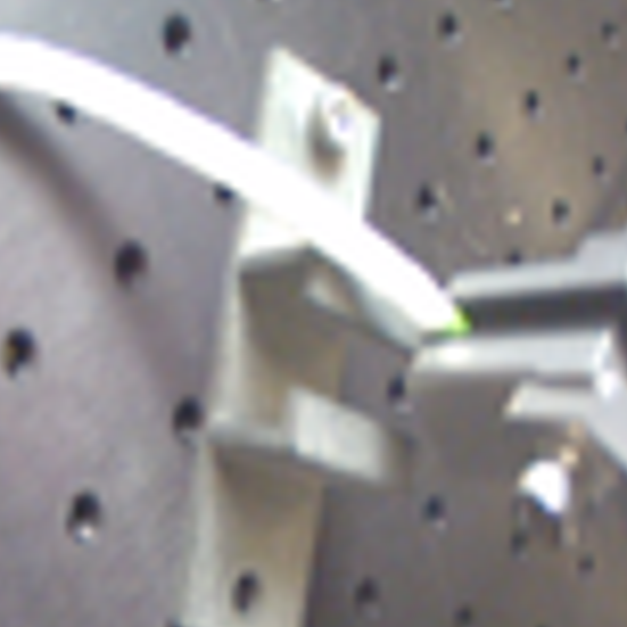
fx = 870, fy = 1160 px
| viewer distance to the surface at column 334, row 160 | 18.1 cm |
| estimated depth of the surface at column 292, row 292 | 16.0 cm |
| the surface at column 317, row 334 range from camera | 17.3 cm |
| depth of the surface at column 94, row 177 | 14.9 cm |
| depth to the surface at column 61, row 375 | 14.4 cm |
